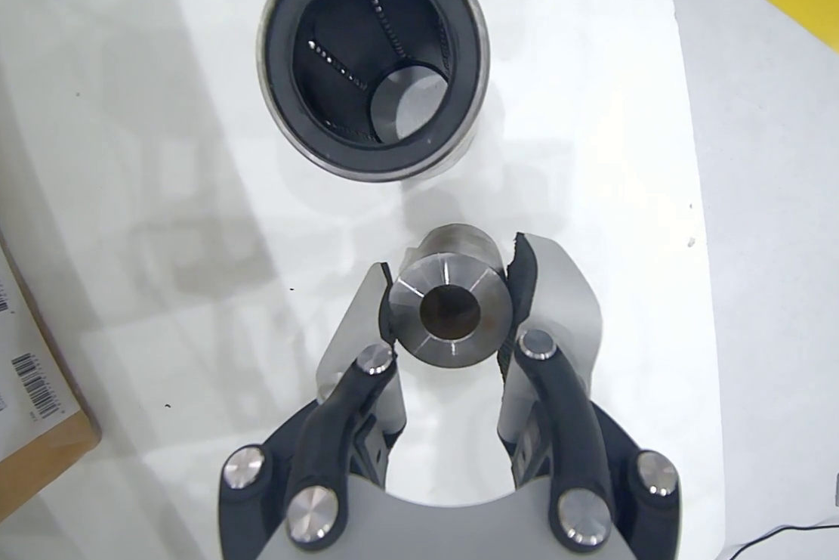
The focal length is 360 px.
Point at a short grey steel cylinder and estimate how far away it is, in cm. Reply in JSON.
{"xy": [451, 310], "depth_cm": 10.4}
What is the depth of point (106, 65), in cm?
14.2
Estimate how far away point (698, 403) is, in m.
0.17
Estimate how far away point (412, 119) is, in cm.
14.3
